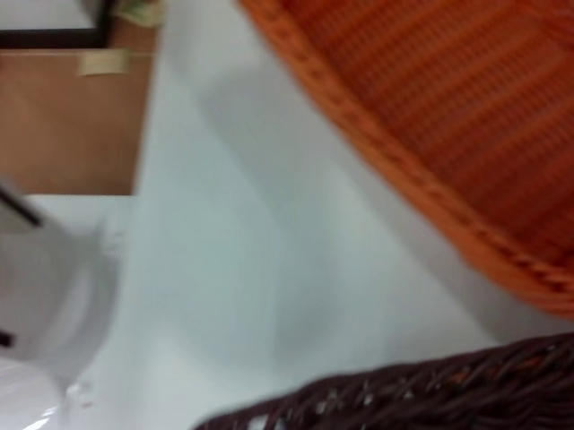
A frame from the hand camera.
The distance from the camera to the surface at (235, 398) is 279 millimeters.
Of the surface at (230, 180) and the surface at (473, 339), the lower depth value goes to the surface at (473, 339).
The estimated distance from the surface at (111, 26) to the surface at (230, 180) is 1314 millimeters.
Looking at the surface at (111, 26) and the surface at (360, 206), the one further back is the surface at (111, 26).
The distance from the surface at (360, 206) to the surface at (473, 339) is 94 millimeters.
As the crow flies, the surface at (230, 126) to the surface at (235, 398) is 165 millimeters.
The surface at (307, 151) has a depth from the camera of 333 millimeters.
